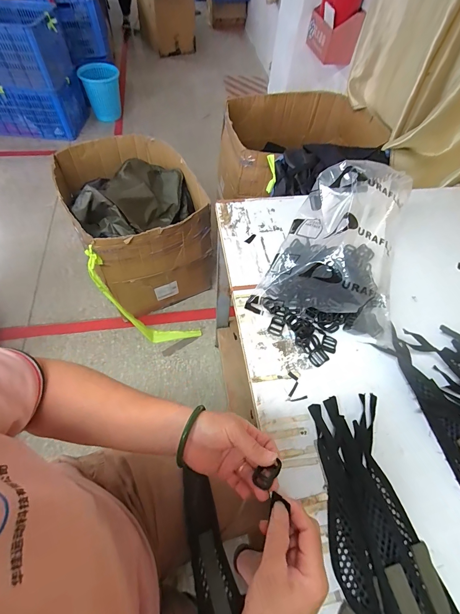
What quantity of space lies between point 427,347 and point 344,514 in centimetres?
28.8

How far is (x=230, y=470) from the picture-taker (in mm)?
359

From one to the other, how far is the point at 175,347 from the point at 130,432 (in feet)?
3.135

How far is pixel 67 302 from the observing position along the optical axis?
4.556ft

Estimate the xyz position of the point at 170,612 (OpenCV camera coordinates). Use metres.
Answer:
(-0.087, 0.450, 0.432)

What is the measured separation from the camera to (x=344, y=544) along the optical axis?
1.237 ft

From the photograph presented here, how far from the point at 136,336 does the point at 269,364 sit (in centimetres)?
92.4

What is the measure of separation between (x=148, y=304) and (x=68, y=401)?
38.25 inches

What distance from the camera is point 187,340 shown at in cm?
131.3

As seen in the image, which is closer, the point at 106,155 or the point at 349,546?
the point at 349,546

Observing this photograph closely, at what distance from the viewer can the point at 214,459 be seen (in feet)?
1.162

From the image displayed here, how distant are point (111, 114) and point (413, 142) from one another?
2.000 meters

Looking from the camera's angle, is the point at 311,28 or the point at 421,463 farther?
the point at 311,28

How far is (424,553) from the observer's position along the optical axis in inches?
14.86

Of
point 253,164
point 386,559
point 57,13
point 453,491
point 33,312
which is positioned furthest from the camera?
point 57,13

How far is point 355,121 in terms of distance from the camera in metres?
1.315

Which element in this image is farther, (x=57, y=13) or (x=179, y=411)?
(x=57, y=13)

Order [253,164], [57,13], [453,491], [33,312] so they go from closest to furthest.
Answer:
[453,491] < [253,164] < [33,312] < [57,13]

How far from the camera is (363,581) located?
35.7 centimetres

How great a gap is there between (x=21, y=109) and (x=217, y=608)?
246.3 cm

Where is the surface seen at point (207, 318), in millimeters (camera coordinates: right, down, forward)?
(-105, 53, 1382)

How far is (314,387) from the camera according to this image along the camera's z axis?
48.9 centimetres

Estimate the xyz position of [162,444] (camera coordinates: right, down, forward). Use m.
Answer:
(-0.081, 0.165, 0.354)
